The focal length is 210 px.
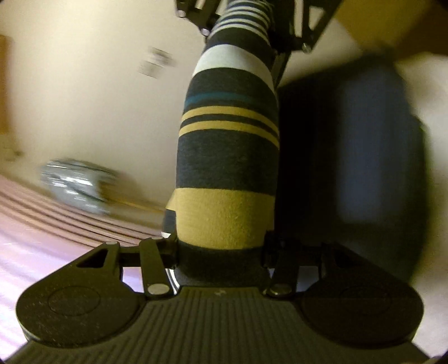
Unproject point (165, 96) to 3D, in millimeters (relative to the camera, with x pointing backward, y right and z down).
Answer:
(-1121, -334, -515)

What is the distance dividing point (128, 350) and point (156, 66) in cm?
119.0

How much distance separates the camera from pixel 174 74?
3.321 feet

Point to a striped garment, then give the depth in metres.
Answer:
(228,156), 0.102 metres

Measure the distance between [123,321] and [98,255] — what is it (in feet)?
0.151

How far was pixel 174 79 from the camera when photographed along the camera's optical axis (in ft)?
3.405

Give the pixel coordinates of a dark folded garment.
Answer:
(353,156)

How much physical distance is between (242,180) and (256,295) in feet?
0.181

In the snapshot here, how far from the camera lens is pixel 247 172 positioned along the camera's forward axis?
0.335 feet

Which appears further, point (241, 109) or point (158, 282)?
point (241, 109)

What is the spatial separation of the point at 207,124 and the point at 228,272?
0.076m

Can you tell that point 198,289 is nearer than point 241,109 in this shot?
Yes

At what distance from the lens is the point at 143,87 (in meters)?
1.049

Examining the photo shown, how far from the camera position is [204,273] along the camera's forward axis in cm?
9.9

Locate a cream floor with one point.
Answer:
[98, 92]

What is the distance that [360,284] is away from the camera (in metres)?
0.055

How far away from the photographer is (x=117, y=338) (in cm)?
3.8

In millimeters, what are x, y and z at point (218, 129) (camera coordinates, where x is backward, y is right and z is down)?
(-103, -2, -27)

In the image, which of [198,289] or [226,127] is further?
[226,127]

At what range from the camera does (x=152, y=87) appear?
3.476 feet
